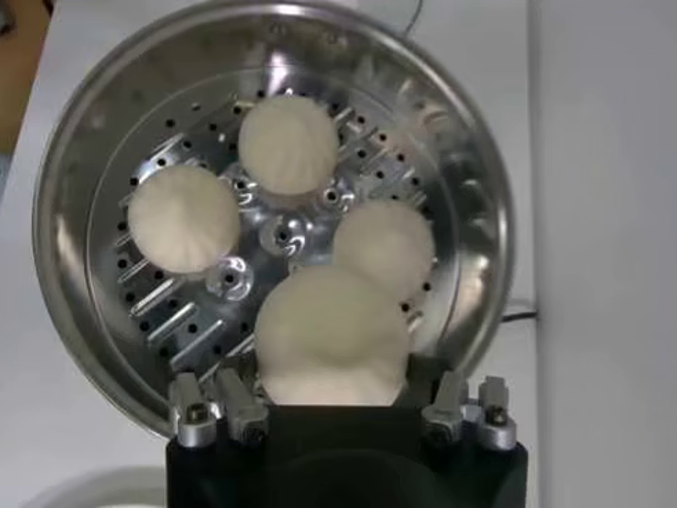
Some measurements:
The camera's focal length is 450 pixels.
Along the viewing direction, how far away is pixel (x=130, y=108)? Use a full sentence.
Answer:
From the viewpoint of this photo, pixel (x=130, y=108) is 32.1 cm away.
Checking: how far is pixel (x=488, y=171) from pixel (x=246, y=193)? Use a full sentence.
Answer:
The Euclidean distance from pixel (x=488, y=171) to pixel (x=246, y=193) measures 17.7 cm.
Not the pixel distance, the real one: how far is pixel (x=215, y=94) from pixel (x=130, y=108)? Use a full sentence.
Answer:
A string stretched from pixel (x=215, y=94) to pixel (x=130, y=108) would measure 7.0 cm.
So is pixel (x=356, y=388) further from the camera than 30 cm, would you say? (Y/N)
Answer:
N
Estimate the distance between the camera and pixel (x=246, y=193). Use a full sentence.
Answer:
The distance between the camera and pixel (x=246, y=193) comes out to 34.8 cm.
